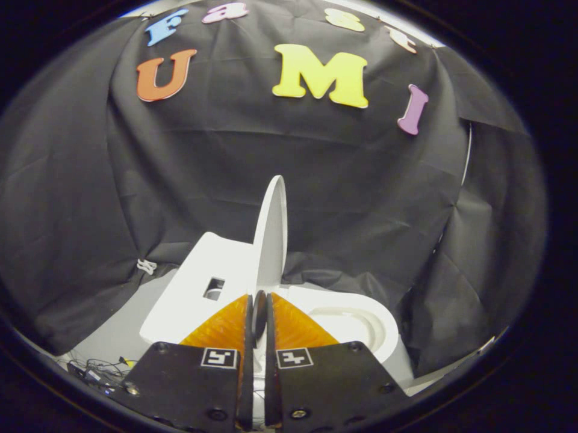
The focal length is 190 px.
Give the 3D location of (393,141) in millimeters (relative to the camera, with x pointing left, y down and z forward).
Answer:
(-512, -401, 756)

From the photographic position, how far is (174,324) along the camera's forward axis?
0.781ft

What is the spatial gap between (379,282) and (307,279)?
0.494 meters

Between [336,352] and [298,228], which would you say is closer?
[336,352]

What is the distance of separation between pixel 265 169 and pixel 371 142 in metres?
0.514

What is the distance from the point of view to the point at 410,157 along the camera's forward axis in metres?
0.786

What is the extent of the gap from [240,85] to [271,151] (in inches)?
14.88

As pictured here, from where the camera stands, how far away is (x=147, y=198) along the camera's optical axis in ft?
2.893

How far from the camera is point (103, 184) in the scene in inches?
24.33

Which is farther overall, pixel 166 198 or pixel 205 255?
pixel 166 198

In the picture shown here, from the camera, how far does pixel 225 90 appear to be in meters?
0.622

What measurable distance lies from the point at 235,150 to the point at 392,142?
73.7cm

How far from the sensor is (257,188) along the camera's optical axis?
2.971ft

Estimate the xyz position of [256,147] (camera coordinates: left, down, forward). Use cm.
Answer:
(13.2, -34.7, 79.2)

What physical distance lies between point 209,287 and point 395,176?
0.957 m

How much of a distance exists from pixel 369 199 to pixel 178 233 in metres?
1.115

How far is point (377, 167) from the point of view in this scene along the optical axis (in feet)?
2.761

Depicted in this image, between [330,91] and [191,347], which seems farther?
[330,91]

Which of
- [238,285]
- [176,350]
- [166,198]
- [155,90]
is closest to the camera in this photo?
[176,350]

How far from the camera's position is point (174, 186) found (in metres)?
0.865

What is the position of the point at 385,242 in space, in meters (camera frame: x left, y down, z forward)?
(-0.578, 0.168, 1.038)

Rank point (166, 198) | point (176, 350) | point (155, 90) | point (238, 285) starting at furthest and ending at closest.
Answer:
point (166, 198), point (155, 90), point (238, 285), point (176, 350)

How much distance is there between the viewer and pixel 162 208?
94.9cm
